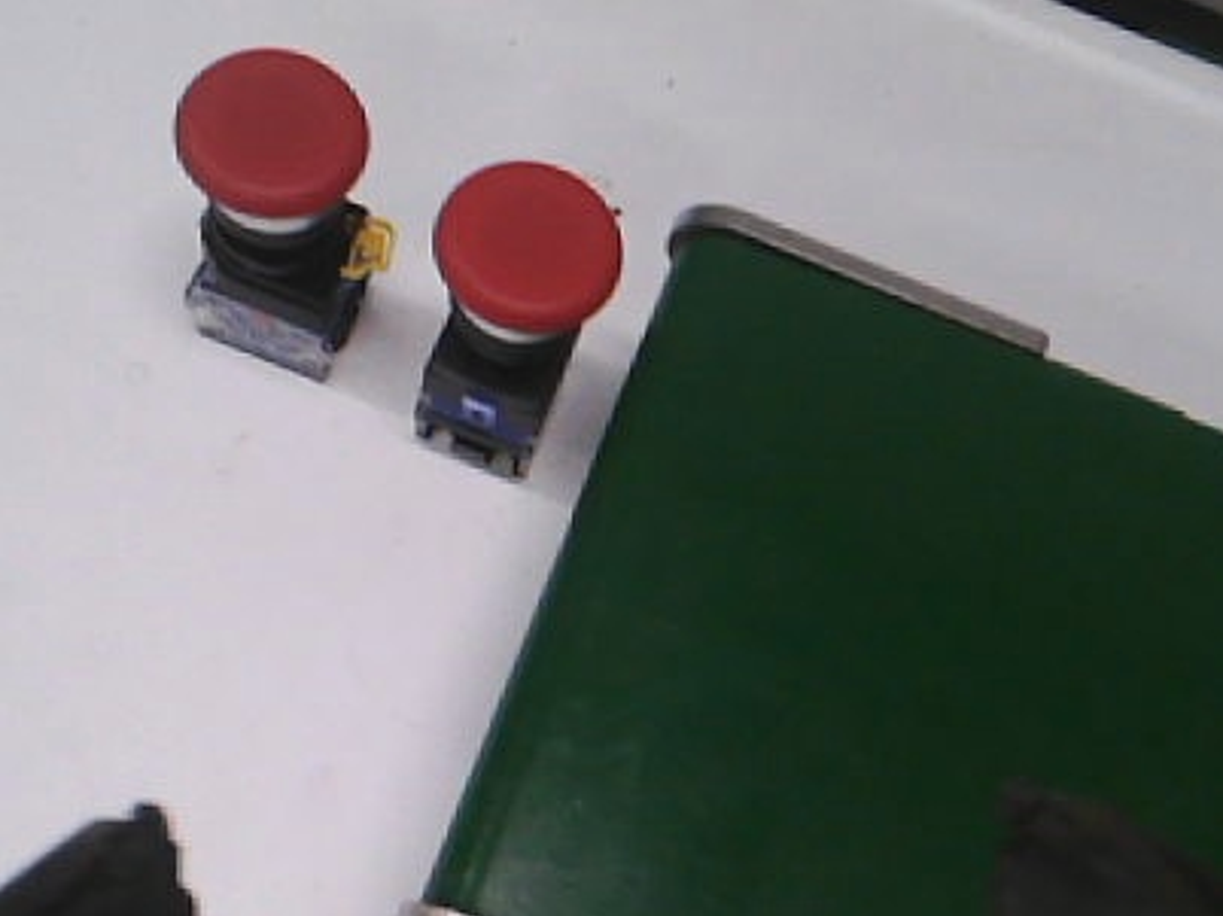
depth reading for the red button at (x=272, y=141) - 296 mm
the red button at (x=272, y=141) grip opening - 37 mm
